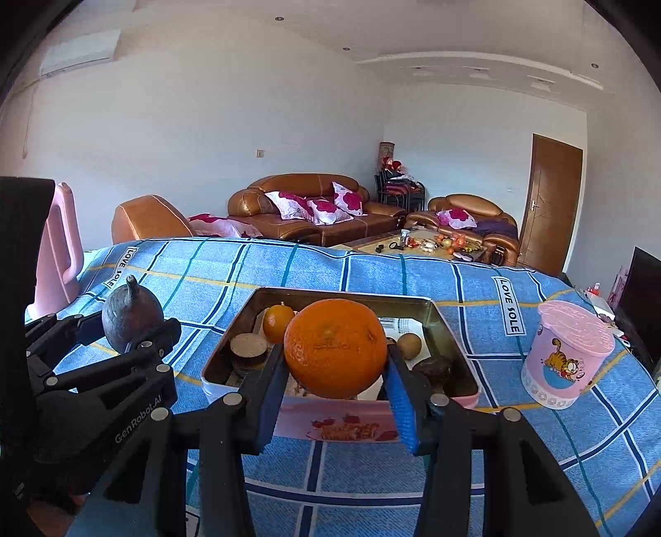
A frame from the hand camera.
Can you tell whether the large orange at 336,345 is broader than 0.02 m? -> yes
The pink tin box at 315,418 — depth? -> 0.149 m
